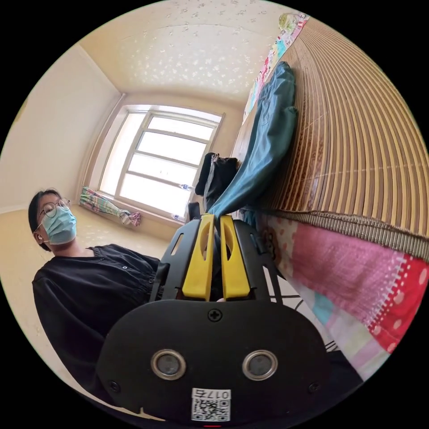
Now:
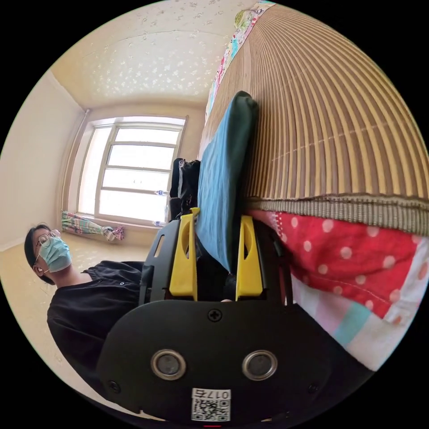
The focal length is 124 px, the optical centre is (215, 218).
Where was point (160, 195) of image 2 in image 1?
[184, 190]
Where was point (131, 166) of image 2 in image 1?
[160, 155]
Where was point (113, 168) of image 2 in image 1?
[141, 154]
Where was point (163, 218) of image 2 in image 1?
[183, 213]
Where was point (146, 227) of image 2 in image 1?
[164, 218]
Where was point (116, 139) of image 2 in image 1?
[149, 126]
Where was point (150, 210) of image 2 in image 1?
[172, 203]
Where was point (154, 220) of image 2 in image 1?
[174, 213]
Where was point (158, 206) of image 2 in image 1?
[180, 200]
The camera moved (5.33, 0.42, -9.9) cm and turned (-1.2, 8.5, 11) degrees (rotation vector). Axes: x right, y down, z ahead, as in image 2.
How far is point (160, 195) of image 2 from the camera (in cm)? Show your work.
Match in image 1: (184, 190)
Lens distortion: small
With the camera's turn undone = (184, 190) rotated by (1.2, -8.5, -11) degrees = (158, 194)
Parallax in x = 158 - 160 = -2 px, too small to triangulate
Estimated depth ≈ 215.8 cm
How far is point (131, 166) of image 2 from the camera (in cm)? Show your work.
Match in image 1: (160, 155)
Lens distortion: too large to triangulate
Estimated depth ≈ 201.1 cm
